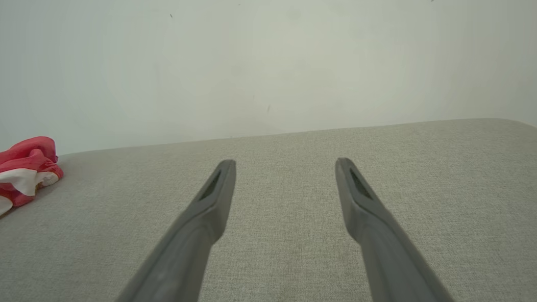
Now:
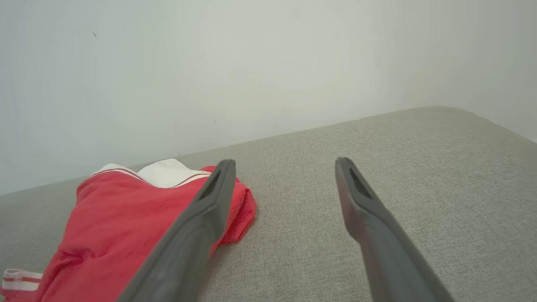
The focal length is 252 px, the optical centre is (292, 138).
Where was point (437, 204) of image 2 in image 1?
[510, 217]
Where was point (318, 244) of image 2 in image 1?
hidden
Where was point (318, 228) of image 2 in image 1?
hidden
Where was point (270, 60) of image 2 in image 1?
[330, 55]
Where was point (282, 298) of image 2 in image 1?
[353, 281]
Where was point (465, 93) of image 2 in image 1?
[531, 109]
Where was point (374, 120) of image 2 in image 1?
[436, 125]
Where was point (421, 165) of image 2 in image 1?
[491, 175]
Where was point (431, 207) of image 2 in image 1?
[503, 218]
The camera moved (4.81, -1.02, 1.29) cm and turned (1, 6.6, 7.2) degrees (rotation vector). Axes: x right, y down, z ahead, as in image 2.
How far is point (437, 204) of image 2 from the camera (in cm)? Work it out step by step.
In image 1: (510, 217)
Lens distortion: too large to triangulate
Depth ≈ 24.6 cm
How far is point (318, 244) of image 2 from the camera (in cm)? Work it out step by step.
In image 1: hidden, so can't triangulate
Depth ≈ 22.8 cm
